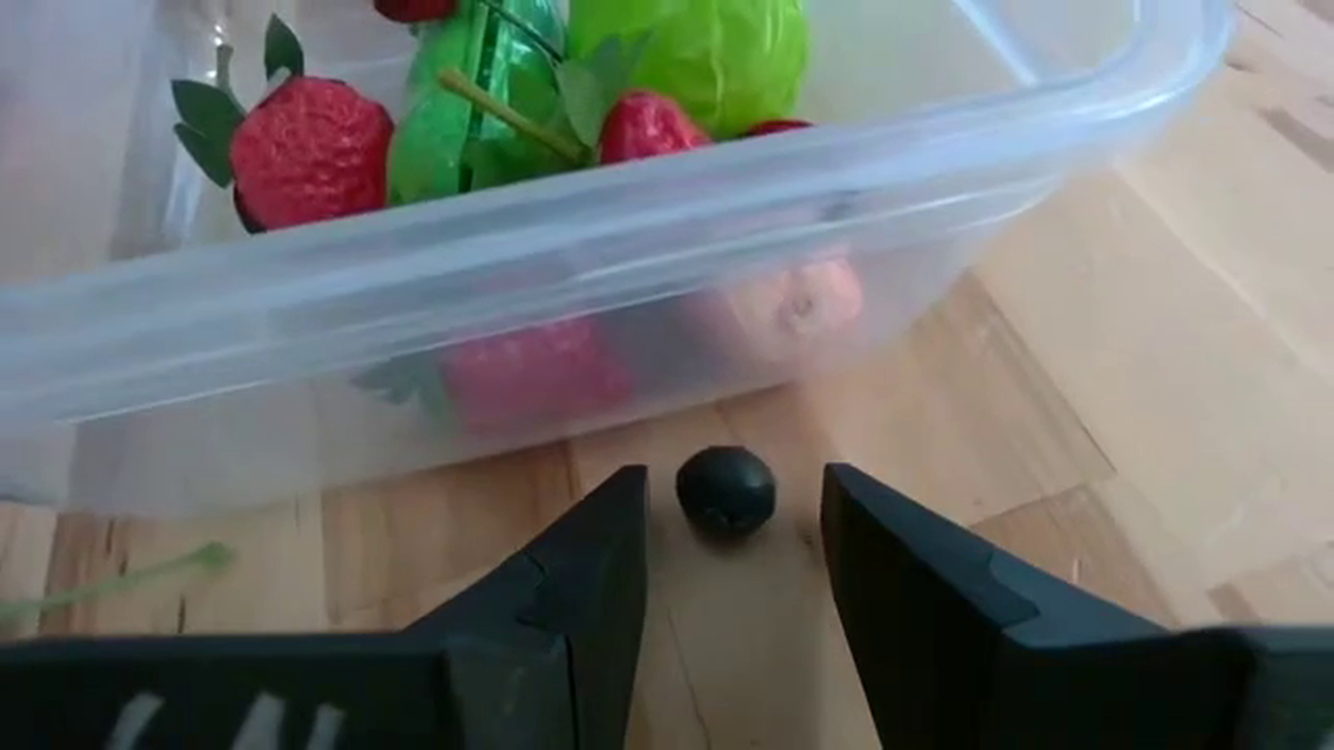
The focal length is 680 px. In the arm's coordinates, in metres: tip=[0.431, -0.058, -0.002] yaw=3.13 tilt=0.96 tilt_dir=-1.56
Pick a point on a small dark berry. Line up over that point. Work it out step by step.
Small dark berry: at (726, 494)
Going straight down, the gripper lands at: (745, 492)
Offset right in the picture ≈ -0.003 m
Offset up in the picture ≈ -0.002 m
Picture right, in the arm's axes = (cos(yaw), sin(yaw)) = (cos(3.13), sin(3.13)) = (-1.000, 0.012)
Picture up, in the arm's axes = (-sin(yaw), cos(yaw)) = (-0.012, -1.000)
Move = offset right × picture right + offset up × picture up = -0.003 × (-1.000, 0.012) + (-0.002) × (-0.012, -1.000) = (0.003, 0.002) m
Target = tip + move = (0.431, -0.058) + (0.003, 0.002) = (0.434, -0.056) m
Distance to move = √(0.003² + 0.002²) = 0.004 m
Lined up to begin with (within 0.02 m)? 0.004 < 0.02, so yes
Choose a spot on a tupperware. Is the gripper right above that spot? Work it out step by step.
Tupperware: at (876, 155)
Going straight down, the gripper lands at: (745, 492)
Offset right in the picture ≈ 0.011 m
Offset up in the picture ≈ 0.010 m
Picture right, in the arm's axes = (cos(yaw), sin(yaw)) = (cos(3.13), sin(3.13)) = (-1.000, 0.012)
Picture up, in the arm's axes = (-sin(yaw), cos(yaw)) = (-0.012, -1.000)
Move = offset right × picture right + offset up × picture up = 0.011 × (-1.000, 0.012) + 0.010 × (-0.012, -1.000) = (-0.011, -0.010) m
Target = tip + move = (0.431, -0.058) + (-0.011, -0.010) = (0.420, -0.068) m
Distance to move = √((-0.011)² + (-0.010)²) = 0.015 m
Lined up (within 0.02 m)? 0.015 < 0.02, so yes
